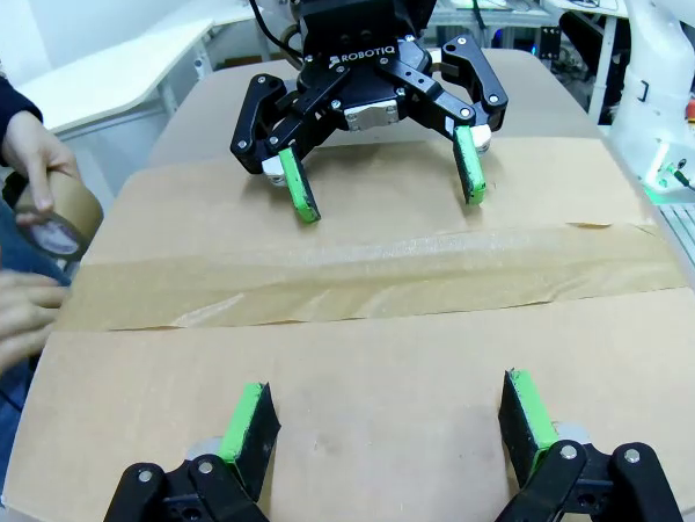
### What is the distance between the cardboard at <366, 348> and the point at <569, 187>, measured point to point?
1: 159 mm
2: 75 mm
1

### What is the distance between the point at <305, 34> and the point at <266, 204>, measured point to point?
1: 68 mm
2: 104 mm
2

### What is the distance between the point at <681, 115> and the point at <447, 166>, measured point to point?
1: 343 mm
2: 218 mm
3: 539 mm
3

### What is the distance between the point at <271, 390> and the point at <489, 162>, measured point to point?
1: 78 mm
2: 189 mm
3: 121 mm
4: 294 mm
2

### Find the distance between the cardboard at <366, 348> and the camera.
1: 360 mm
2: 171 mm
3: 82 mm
2

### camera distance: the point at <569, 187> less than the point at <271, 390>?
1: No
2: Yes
1

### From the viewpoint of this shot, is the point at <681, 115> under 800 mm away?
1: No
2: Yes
2

